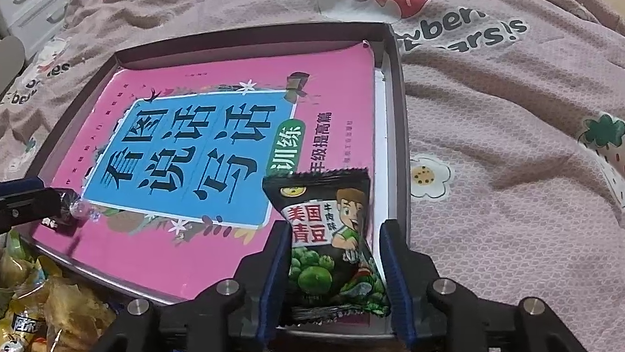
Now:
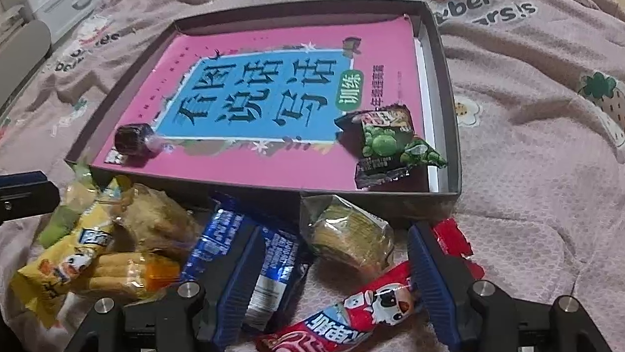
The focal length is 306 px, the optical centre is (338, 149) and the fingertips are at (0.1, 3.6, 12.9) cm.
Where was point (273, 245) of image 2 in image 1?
out of view
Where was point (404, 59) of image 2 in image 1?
[359, 103]
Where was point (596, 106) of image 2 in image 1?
[600, 156]
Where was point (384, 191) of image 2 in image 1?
[306, 331]
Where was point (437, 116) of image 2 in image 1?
[391, 193]
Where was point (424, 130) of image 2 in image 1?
[372, 212]
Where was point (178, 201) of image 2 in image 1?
[94, 291]
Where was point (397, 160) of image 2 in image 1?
[328, 299]
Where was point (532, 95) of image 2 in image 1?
[521, 152]
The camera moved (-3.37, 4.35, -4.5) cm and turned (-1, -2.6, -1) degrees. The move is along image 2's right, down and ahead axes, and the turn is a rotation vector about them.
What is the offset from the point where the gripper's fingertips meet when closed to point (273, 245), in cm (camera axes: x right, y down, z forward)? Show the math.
In image 1: out of view, so can't triangulate
Depth: about 14.5 cm
Right of the camera: about -3.2 cm
Down from the camera: about 4.8 cm
From the fingertips = (right, down, depth) - fingertips = (-3.2, 4.8, 14.5) - (0.1, 3.6, 12.9) = (-3.3, 1.2, 1.6) cm
Would the fingertips close on that exact spot? maybe
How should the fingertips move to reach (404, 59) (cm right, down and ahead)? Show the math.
In image 1: (359, 103)
Lens distortion: too large to triangulate
Depth: about 25.3 cm
Right of the camera: about 5.8 cm
Down from the camera: about -7.8 cm
From the fingertips = (right, down, depth) - fingertips = (5.8, -7.8, 25.3) - (0.1, 3.6, 12.9) = (5.7, -11.4, 12.4) cm
Would the fingertips close on that exact spot? no
